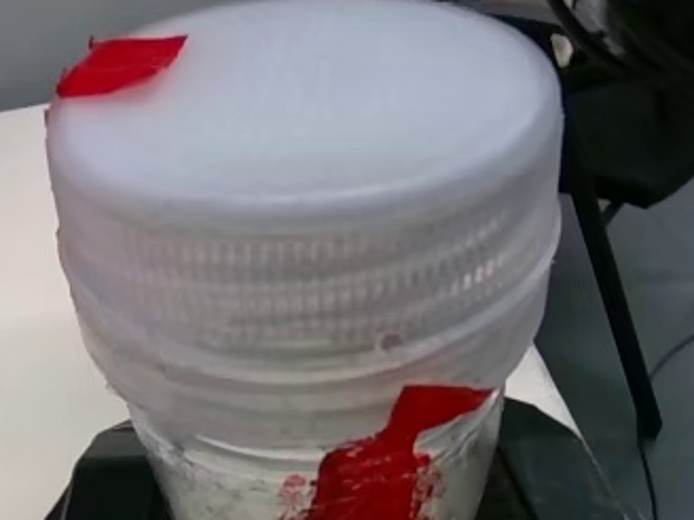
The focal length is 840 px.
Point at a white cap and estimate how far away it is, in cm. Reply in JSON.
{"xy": [350, 165], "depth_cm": 5.4}
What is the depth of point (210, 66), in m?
0.066
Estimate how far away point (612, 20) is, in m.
0.284
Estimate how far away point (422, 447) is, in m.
0.061
